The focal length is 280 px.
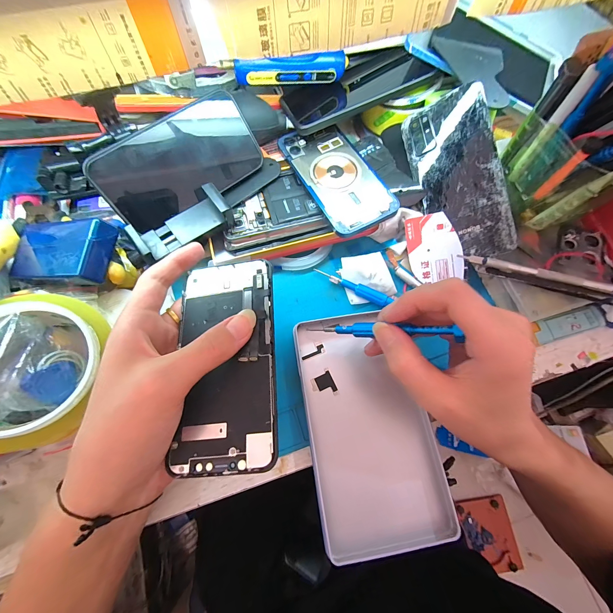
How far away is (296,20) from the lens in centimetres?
16.2

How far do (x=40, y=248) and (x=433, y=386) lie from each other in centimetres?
34.1

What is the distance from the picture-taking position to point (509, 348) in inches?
6.02

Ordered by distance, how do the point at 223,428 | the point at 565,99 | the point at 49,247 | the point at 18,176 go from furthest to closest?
the point at 18,176 > the point at 49,247 > the point at 565,99 > the point at 223,428

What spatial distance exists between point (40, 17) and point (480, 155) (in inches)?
12.11

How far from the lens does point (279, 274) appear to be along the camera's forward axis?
0.279 meters

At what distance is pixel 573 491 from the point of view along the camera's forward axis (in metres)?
0.222

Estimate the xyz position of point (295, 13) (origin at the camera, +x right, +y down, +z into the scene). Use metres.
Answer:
(-0.006, -0.168, 0.160)

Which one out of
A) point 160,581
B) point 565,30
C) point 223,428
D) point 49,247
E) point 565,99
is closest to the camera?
point 223,428

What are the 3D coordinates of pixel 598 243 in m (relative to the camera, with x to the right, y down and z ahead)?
(0.276, -0.060, 0.263)

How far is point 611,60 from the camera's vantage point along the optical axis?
0.572ft

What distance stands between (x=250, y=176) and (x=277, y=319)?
155 millimetres

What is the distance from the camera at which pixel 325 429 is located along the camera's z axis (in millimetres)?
237

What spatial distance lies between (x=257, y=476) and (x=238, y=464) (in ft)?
0.234

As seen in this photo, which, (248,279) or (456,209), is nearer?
(248,279)

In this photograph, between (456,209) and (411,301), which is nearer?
(411,301)

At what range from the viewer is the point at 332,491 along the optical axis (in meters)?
0.221

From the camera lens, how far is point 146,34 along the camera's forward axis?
0.148m

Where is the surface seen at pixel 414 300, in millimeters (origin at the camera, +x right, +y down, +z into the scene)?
(69, -4, 178)

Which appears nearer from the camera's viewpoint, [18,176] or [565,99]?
[565,99]

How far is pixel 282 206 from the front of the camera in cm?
28.4

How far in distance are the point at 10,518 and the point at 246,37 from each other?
329 mm

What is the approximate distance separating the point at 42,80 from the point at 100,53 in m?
0.034
